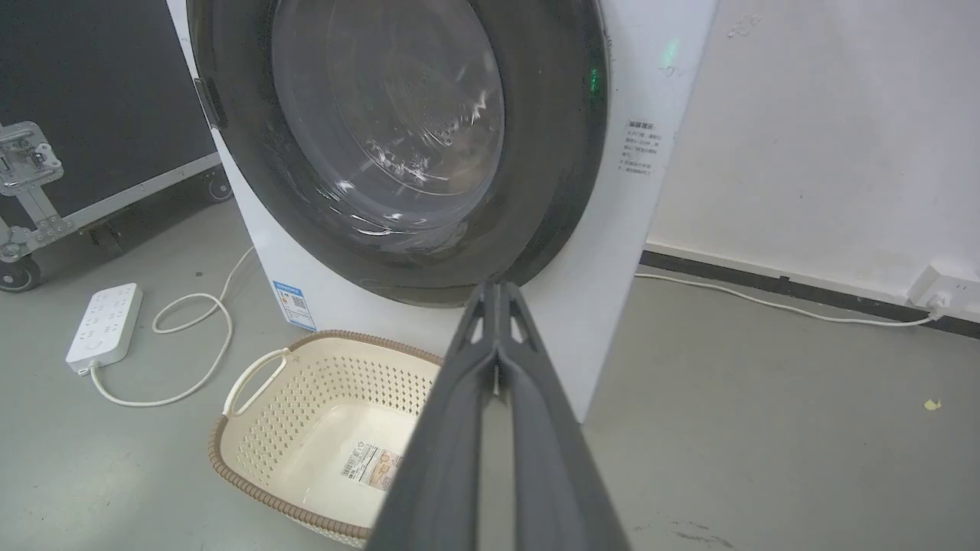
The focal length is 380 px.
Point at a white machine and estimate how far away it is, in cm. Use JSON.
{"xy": [444, 131], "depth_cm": 44.5}
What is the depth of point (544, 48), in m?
0.29
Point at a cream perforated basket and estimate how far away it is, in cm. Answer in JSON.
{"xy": [334, 406], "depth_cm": 64.2}
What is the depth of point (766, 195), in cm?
80.3
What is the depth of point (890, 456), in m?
0.58
